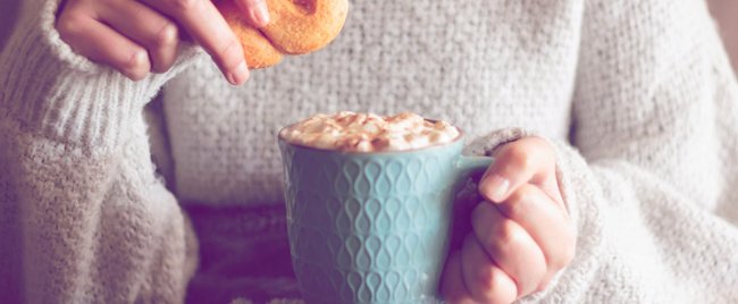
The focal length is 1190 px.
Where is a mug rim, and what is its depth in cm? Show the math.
Pixel: (375, 152)
Opposite edges: (279, 141), (463, 136)
Apparent size = √((463 - 279)² + (141 - 136)²) = 184 px
Real size ≈ 9.1 cm
Depth = focal length × real size / apparent size = 1190 × 9.1 / 184 = 58.9 cm
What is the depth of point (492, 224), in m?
0.593
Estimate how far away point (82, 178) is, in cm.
71.9
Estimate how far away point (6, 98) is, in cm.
71.3
